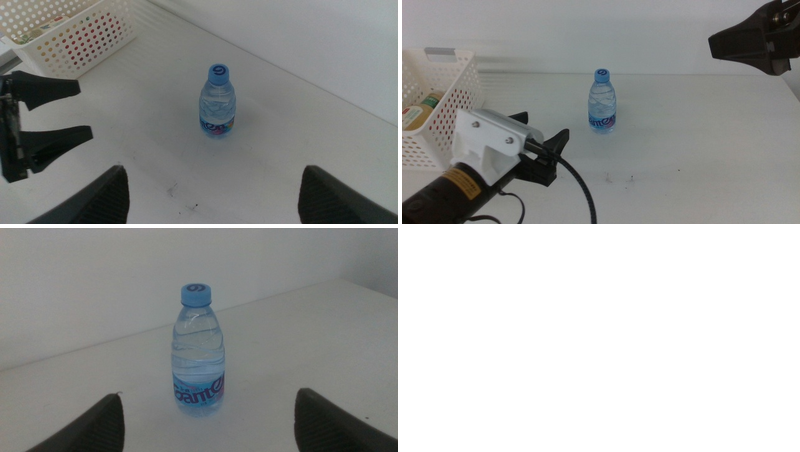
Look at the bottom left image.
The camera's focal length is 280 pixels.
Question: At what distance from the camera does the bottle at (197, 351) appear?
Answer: The camera sees the bottle at (197, 351) at a depth of 30.2 cm.

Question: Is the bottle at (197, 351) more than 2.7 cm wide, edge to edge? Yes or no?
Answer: Yes

